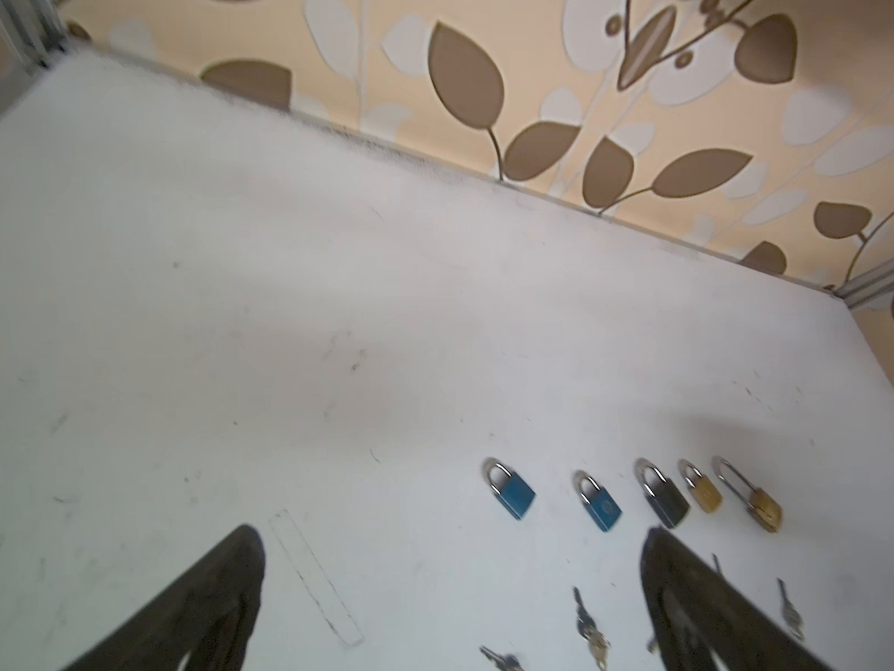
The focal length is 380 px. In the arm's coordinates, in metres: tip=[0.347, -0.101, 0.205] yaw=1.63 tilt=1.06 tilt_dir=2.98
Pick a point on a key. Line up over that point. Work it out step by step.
Key: at (791, 614)
Where the gripper would land: (341, 573)
Offset right in the image ≈ 0.394 m
Offset up in the image ≈ -0.029 m
Image right, in the arm's axes = (cos(yaw), sin(yaw)) = (cos(1.63), sin(1.63)) = (-0.059, 0.998)
Image up, in the arm's axes = (-sin(yaw), cos(yaw)) = (-0.998, -0.059)
Move = offset right × image right + offset up × image up = 0.394 × (-0.059, 0.998) + (-0.029) × (-0.998, -0.059) = (0.006, 0.395) m
Goal = tip + move = (0.347, -0.101) + (0.006, 0.395) = (0.353, 0.294) m
Length of the move = √(0.006² + 0.395²) = 0.395 m
Lined up before the move (within 0.02 m)? 0.395 ≥ 0.02, so no
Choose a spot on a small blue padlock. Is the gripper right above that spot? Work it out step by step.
Small blue padlock: at (599, 503)
Where the gripper would land: (341, 573)
Offset right in the image ≈ 0.202 m
Offset up in the image ≈ 0.047 m
Image right, in the arm's axes = (cos(yaw), sin(yaw)) = (cos(1.63), sin(1.63)) = (-0.059, 0.998)
Image up, in the arm's axes = (-sin(yaw), cos(yaw)) = (-0.998, -0.059)
Move = offset right × image right + offset up × image up = 0.202 × (-0.059, 0.998) + 0.047 × (-0.998, -0.059) = (-0.059, 0.199) m
Goal = tip + move = (0.347, -0.101) + (-0.059, 0.199) = (0.288, 0.098) m
Length of the move = √((-0.059)² + 0.199²) = 0.208 m
Lined up (within 0.02 m)? 0.208 ≥ 0.02, so no
